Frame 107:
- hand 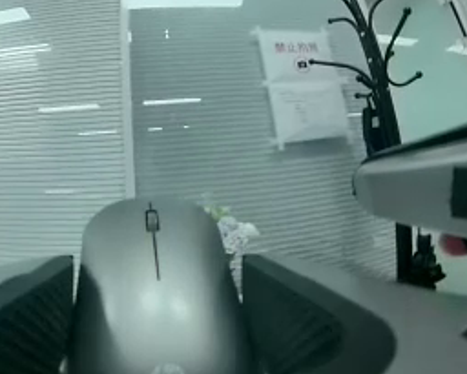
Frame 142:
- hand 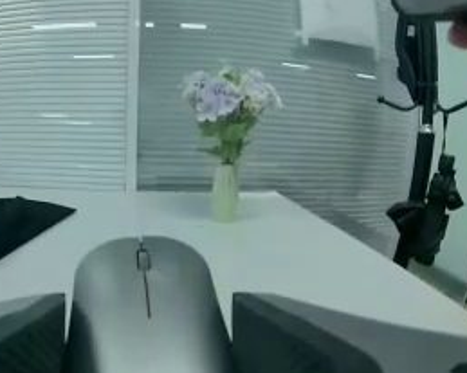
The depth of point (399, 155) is 104.5 cm.
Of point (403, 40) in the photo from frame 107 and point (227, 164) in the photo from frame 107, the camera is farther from point (403, 40) in the photo from frame 107.
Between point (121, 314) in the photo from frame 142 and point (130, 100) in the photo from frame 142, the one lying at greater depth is point (130, 100) in the photo from frame 142.
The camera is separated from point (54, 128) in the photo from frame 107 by 79.7 cm.
